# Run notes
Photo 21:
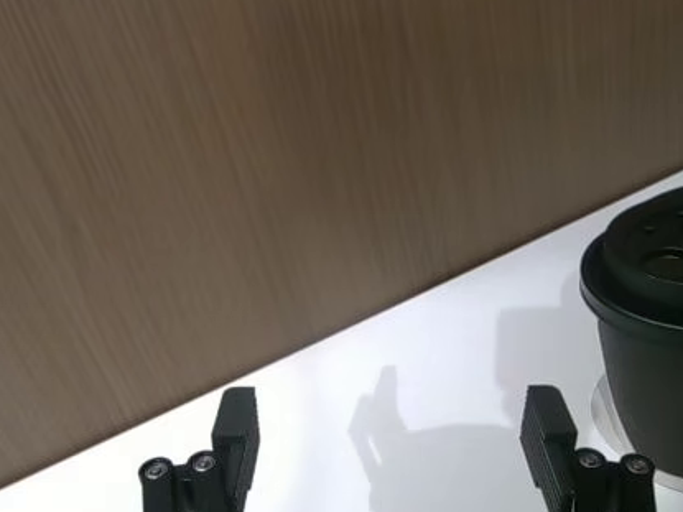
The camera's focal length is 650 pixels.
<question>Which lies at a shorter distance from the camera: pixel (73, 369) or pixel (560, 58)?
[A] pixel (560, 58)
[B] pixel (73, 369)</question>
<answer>[B]</answer>
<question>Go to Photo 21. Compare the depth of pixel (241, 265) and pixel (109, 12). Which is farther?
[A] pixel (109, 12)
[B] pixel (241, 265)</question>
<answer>[B]</answer>
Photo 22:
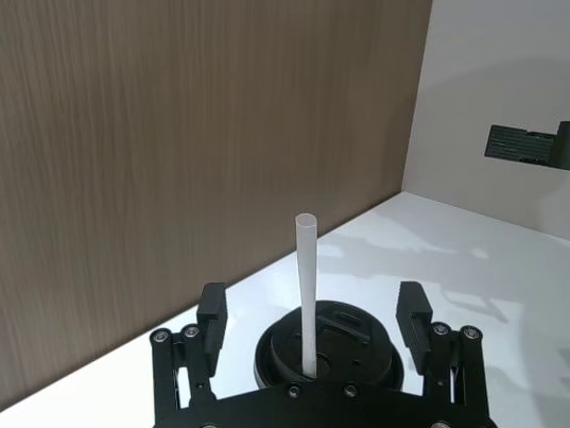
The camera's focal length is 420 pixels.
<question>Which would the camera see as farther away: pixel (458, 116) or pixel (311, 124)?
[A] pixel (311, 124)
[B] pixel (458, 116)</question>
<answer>[B]</answer>
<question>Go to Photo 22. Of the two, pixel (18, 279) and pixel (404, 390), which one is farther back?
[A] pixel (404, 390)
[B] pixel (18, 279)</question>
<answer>[A]</answer>
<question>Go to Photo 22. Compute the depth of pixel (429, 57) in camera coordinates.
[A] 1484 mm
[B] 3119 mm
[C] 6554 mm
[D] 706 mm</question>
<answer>[D]</answer>
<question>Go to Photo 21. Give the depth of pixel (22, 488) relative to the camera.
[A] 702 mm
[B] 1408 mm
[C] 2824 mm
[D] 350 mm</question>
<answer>[D]</answer>
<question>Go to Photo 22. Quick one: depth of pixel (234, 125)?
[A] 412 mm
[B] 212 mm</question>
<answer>[A]</answer>
